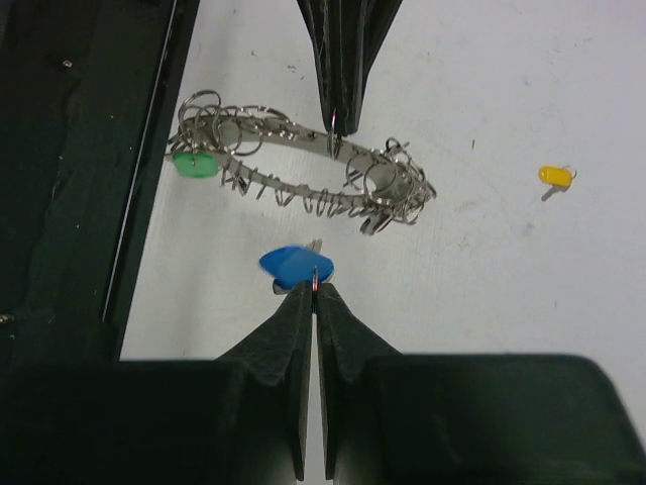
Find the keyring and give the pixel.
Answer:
(303, 167)

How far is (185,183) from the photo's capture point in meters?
0.401

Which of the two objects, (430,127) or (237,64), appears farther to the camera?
(430,127)

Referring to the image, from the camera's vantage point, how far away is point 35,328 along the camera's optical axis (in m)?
0.356

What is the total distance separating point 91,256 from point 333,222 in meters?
0.242

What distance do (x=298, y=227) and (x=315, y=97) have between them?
14.8 cm

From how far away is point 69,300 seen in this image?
36.5cm

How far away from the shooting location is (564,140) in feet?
1.723

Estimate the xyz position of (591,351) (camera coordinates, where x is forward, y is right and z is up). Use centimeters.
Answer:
(51.1, 35.2, -14.3)

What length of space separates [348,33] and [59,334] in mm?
372

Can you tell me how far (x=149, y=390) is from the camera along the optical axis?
3.2cm

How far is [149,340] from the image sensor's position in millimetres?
381

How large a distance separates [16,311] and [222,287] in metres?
0.182

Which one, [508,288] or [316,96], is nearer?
[316,96]

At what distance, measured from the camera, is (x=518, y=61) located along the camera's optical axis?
0.517 metres

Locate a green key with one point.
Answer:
(190, 165)

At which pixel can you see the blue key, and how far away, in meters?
[293, 263], 0.159 meters

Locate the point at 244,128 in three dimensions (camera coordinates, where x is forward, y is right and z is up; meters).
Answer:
(0.170, -0.033, 0.048)

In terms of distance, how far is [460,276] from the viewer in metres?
0.471

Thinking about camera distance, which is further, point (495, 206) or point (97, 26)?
point (495, 206)
